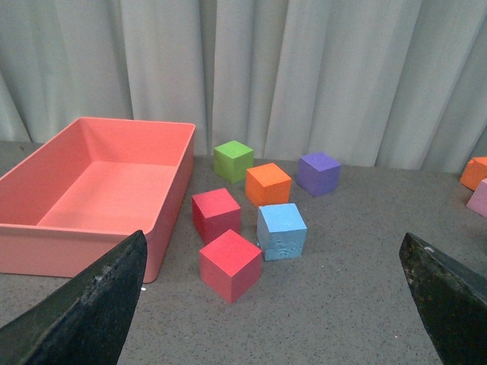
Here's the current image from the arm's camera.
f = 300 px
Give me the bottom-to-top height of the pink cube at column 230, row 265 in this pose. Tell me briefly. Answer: I'd say 0.059m.
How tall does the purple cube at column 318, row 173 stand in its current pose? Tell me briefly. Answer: I'd say 0.065m.
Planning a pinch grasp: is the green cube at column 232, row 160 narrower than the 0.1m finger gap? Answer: yep
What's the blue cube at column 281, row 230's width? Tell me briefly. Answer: Just about 0.078m.
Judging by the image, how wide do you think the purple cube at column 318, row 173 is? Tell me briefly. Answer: That'd be about 0.081m.
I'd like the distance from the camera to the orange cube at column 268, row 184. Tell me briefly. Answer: About 0.526m from the camera.
